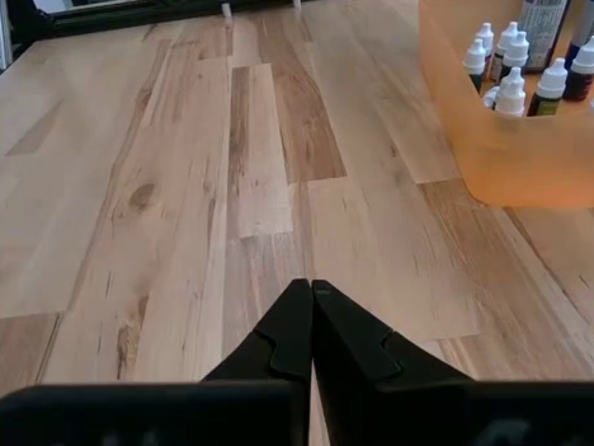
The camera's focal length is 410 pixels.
<question>What distance is the spot at pixel (211, 33) from the camera at?</question>
<answer>57.8 centimetres.</answer>
<question>Quick one: depth of the spot at pixel (320, 294)?</question>
<answer>9.4 centimetres.</answer>
<question>Which is further into the scene, the spot at pixel (146, 19) or the spot at pixel (226, 203)?</question>
<answer>The spot at pixel (146, 19).</answer>
